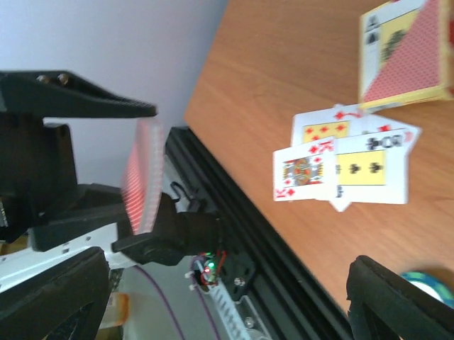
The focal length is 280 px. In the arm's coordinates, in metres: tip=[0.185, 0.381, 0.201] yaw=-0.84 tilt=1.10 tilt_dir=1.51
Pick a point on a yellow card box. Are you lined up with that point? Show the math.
Yellow card box: pixel (406, 40)
Going straight down, the gripper lands at: (439, 252)
Offset right in the picture: about 0.009 m (as if seen from straight overhead; perspective puts the point's pixel left of the landing spot)
Offset up in the picture: about 0.164 m
Picture right, in the arm's axes = (cos(yaw), sin(yaw)) = (cos(-0.84), sin(-0.84)) = (0.667, -0.745)
Picture up, in the arm's axes = (-sin(yaw), cos(yaw)) = (0.745, 0.667)
Move = offset right * picture right + offset up * picture up = 0.009 * (0.667, -0.745) + 0.164 * (0.745, 0.667) = (0.128, 0.103) m
Target = tip + move = (0.185, 0.381) + (0.128, 0.103) = (0.313, 0.484) m
Distance to move = sqrt(0.128^2 + 0.103^2) = 0.164 m
Lined up (within 0.02 m)? 0.164 >= 0.02, so no
